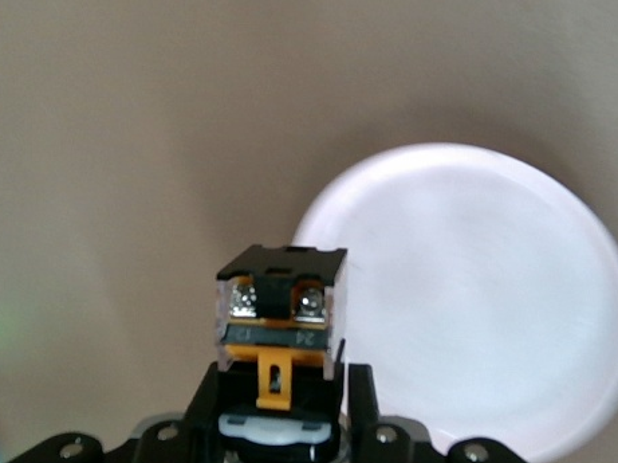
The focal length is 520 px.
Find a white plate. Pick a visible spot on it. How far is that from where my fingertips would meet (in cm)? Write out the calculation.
Where the fingertips would meet: pixel (293, 395), depth ≈ 16.4 cm
White plate: pixel (495, 312), depth ≈ 28.2 cm
Ahead = object depth − fingertip depth = 28.2 − 16.4 = 11.8 cm
Right of the fingertips ≈ 10.2 cm
Down from the fingertips ≈ -0.2 cm
Straight-line distance = √(ahead² + right² + down²) = √(11.8² + 10.2² + (-0.2)²) = 15.6 cm
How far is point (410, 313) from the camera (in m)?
0.301
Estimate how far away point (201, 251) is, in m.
0.356
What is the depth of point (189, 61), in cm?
33.2
